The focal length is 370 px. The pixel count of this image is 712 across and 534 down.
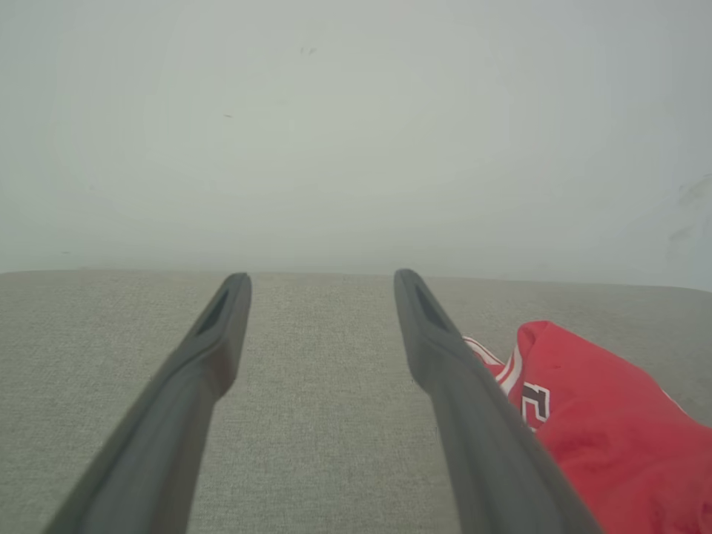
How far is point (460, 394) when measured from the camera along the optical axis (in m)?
0.070

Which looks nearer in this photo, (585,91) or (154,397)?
(154,397)

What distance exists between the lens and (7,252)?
1.769 ft

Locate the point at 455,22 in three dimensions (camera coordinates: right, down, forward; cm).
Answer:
(13.6, -33.6, 48.7)

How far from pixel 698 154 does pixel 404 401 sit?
0.743m

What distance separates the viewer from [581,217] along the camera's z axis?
0.668 metres

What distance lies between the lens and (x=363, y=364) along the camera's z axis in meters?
0.318

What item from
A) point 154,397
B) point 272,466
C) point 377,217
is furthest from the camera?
point 377,217

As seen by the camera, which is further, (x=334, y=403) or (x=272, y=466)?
(x=334, y=403)

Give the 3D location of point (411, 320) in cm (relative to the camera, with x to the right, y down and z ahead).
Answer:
(1.3, 1.3, 9.0)

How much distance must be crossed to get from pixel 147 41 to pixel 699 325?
0.788 m

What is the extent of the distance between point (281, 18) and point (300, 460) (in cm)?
50.1

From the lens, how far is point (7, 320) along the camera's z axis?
32.1 centimetres

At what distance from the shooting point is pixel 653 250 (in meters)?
0.732

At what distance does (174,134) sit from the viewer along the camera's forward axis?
1.628ft

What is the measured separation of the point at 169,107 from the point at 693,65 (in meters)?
0.813

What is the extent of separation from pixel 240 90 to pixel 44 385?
1.344 feet

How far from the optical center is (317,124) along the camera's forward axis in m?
0.520

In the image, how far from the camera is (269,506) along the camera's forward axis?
0.691 feet

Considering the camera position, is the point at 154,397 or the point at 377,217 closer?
the point at 154,397

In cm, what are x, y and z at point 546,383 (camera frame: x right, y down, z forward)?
(11.4, 7.0, 22.2)

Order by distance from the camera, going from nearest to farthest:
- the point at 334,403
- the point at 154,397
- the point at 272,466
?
1. the point at 154,397
2. the point at 272,466
3. the point at 334,403

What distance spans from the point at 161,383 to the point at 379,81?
52.7 cm
